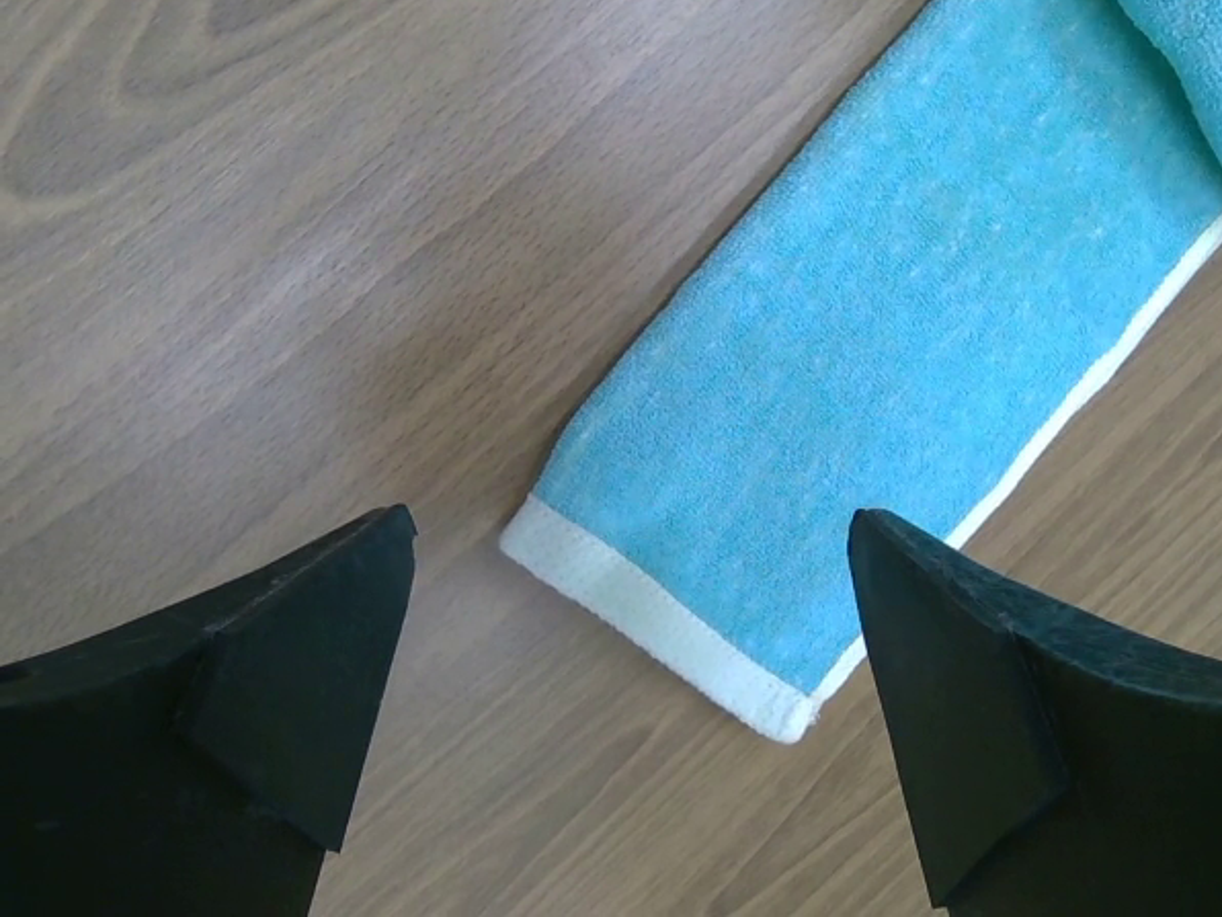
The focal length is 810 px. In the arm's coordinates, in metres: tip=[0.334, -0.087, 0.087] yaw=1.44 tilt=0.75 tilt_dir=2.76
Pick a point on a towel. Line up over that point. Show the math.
Towel: at (1013, 193)
Going straight down, the gripper lands at: (583, 455)
Offset right in the picture ≈ 0.128 m
Offset up in the picture ≈ 0.070 m
Picture right, in the arm's axes = (cos(yaw), sin(yaw)) = (cos(1.44), sin(1.44)) = (0.130, 0.991)
Picture up, in the arm's axes = (-sin(yaw), cos(yaw)) = (-0.991, 0.130)
Move = offset right · picture right + offset up · picture up = 0.128 · (0.130, 0.991) + 0.070 · (-0.991, 0.130) = (-0.053, 0.136) m
Target = tip + move = (0.334, -0.087) + (-0.053, 0.136) = (0.281, 0.049) m
Distance to move = √((-0.053)² + 0.136²) = 0.146 m
Lined up before the move (within 0.02 m)? 0.146 ≥ 0.02, so no
